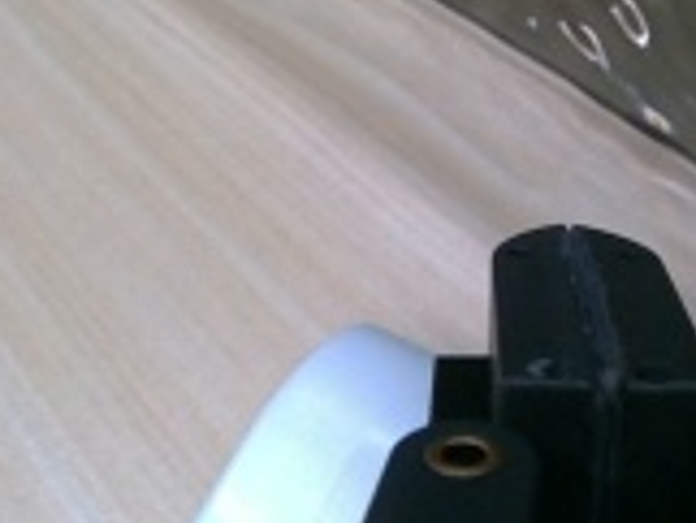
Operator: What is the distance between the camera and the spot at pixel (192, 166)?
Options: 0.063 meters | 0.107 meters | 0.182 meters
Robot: 0.182 meters
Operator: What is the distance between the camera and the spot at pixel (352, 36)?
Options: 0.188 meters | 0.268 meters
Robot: 0.188 meters
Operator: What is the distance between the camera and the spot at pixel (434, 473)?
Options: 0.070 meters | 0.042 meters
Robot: 0.070 meters
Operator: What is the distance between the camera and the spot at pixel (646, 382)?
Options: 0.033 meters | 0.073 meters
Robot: 0.073 meters
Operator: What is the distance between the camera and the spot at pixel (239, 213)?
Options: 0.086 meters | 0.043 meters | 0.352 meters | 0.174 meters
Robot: 0.174 meters
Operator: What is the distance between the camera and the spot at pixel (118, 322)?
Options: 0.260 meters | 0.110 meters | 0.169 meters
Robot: 0.169 meters
